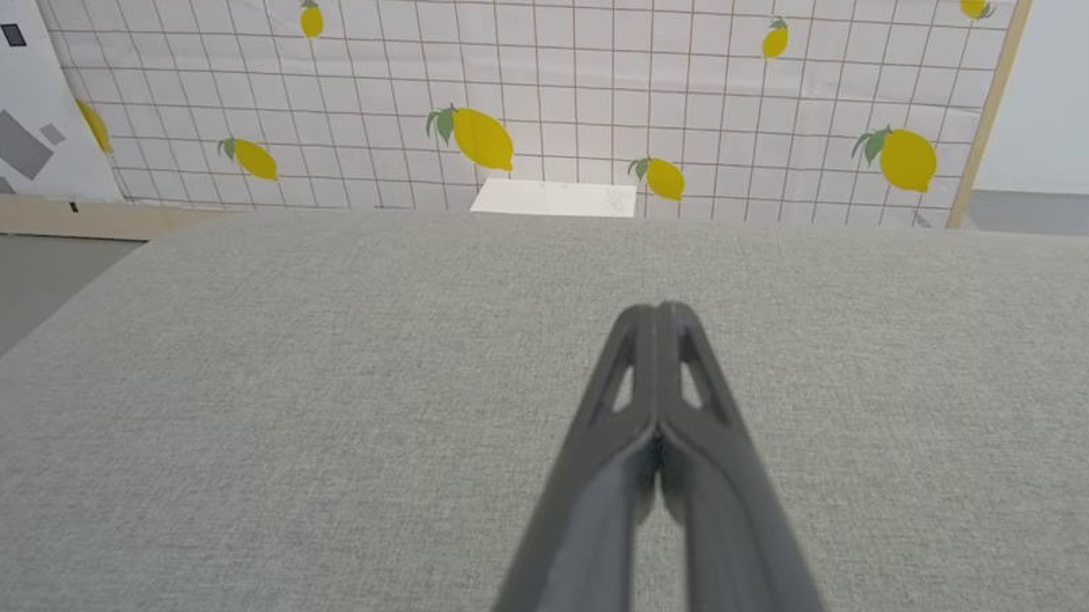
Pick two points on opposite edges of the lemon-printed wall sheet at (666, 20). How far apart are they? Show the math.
Physical size ≈ 123.2 cm
Edges: (49, 20), (1009, 20)
Size in pixels = 1009 − 49 = 960 px
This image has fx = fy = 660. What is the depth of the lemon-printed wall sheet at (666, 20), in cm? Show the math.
Distance from the camera = focal length × physical size / size in pixels = 660 × 123.2 / 960 = 84.7 cm
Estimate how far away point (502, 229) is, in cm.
41.2
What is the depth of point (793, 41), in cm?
82.3
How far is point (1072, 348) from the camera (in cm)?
31.3
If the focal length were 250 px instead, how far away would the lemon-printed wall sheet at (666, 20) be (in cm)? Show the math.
Distance from the camera = focal length × physical size / size in pixels = 250 × 123.2 / 960 = 32.1 cm
